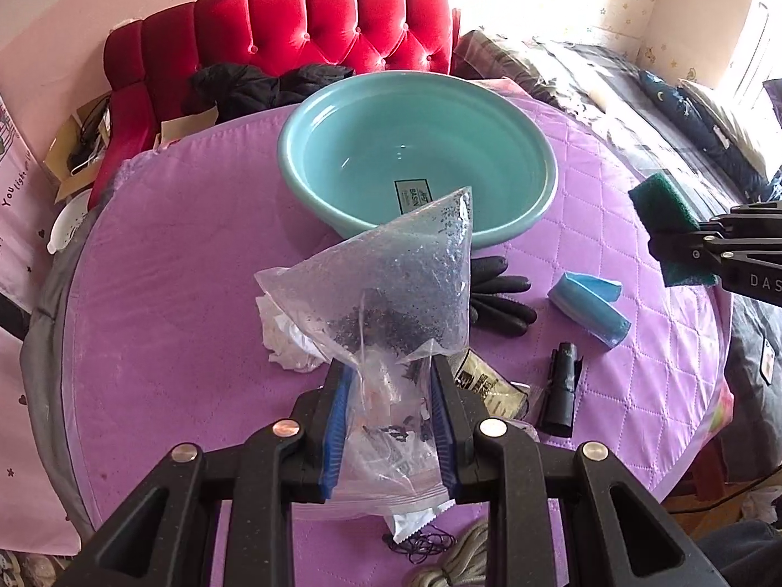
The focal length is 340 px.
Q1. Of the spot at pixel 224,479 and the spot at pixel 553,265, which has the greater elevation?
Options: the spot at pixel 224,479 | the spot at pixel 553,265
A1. the spot at pixel 224,479

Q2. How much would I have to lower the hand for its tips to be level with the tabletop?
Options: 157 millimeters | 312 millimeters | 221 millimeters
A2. 157 millimeters

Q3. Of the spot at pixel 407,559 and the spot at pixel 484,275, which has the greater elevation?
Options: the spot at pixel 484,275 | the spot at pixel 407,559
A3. the spot at pixel 484,275

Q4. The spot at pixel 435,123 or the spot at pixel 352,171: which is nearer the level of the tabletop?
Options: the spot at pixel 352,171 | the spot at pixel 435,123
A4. the spot at pixel 352,171

